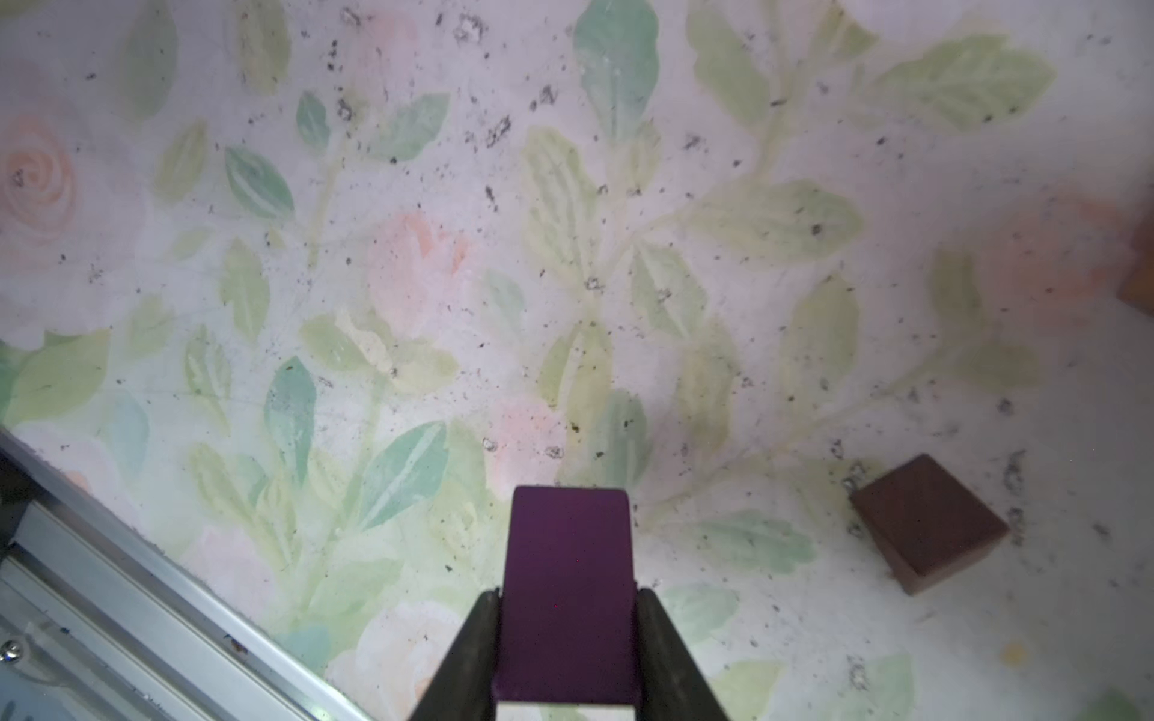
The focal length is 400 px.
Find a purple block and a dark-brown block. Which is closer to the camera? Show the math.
Purple block: pixel (567, 644), depth ≈ 8.2 cm
Dark-brown block: pixel (935, 532), depth ≈ 12.9 cm
Compare the depths: 8.2 < 12.9
Closer: purple block
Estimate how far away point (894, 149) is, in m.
0.14
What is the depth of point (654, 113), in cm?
14.5
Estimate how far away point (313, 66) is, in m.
0.16
